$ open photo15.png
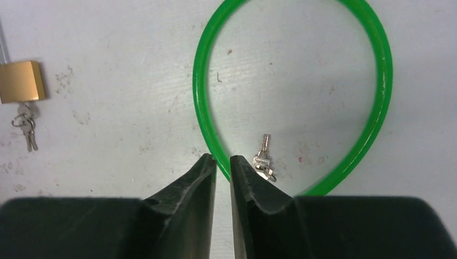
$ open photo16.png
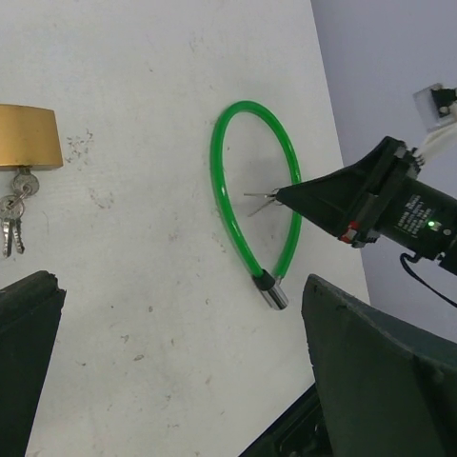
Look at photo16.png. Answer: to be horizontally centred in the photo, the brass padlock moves right.
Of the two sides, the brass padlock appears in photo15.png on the left.
